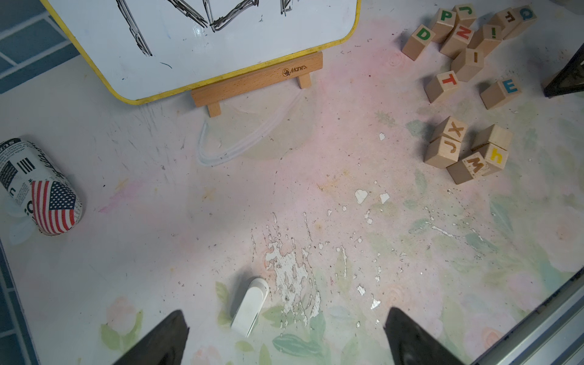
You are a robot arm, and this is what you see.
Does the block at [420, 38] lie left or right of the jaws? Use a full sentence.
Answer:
Aligning the TCP with the block at [420, 38] requires a shift to the right.
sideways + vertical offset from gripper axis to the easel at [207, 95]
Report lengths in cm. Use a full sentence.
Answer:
The sideways and vertical offset from the gripper's axis to the easel at [207, 95] is 10.6 cm left and 7.5 cm up.
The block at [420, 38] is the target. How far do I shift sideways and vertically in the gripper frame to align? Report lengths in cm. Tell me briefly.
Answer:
You'd move 21.8 cm right and 15.0 cm up.
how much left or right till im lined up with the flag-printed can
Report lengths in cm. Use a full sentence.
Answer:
In the left-right direction, the flag-printed can is displaced from the claw by 32.0 cm left.
